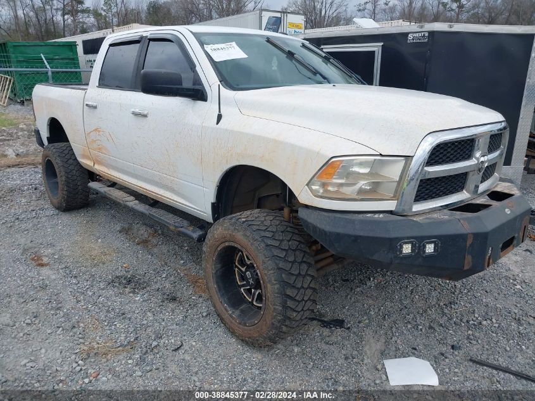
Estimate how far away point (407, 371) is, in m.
2.72
